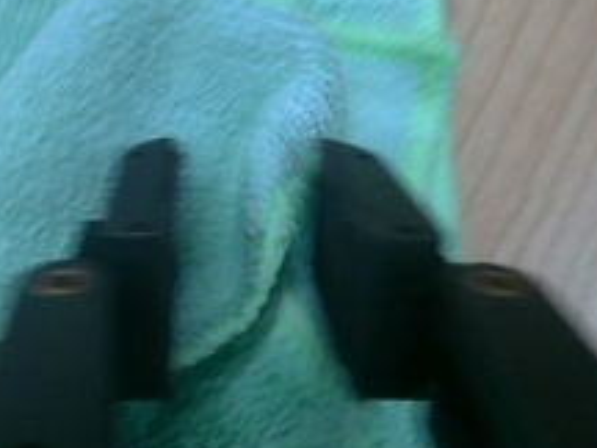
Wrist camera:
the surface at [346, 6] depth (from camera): 13 cm
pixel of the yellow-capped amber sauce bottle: not in frame
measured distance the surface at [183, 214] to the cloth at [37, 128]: 3 cm
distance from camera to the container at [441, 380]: container not found
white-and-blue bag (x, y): not visible
